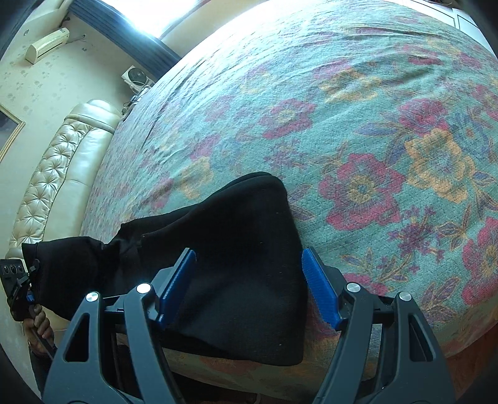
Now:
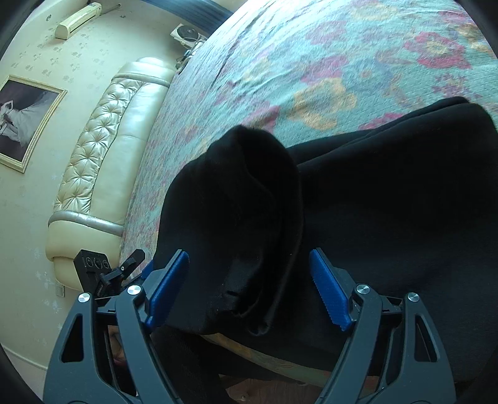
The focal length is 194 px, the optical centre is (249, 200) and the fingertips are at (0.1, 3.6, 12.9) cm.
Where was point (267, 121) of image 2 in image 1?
[166, 191]
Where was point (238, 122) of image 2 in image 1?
[151, 188]
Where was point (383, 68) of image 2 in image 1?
[237, 146]
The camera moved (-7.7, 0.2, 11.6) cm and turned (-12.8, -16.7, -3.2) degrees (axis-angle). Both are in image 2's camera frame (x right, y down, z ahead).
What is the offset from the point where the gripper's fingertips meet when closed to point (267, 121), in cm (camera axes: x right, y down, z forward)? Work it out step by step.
Same point in image 1: (166, 191)
Lens distortion: too large to triangulate
Estimated depth ≈ 25.1 cm
Right of the camera ≈ 2.5 cm
Down from the camera ≈ -10.9 cm
From the fingertips = (right, down, depth) − fingertips = (2.5, -10.9, 25.1) − (0.1, 3.6, 12.9) = (2.4, -14.5, 12.2) cm
Between the fingers? no
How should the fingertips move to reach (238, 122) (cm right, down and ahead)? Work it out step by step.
Same point in image 1: (151, 188)
Lens distortion: too large to triangulate
Estimated depth ≈ 30.9 cm
Right of the camera ≈ -1.8 cm
Down from the camera ≈ -13.4 cm
From the fingertips = (right, down, depth) − fingertips = (-1.8, -13.4, 30.9) − (0.1, 3.6, 12.9) = (-1.9, -17.0, 18.0) cm
Between the fingers? no
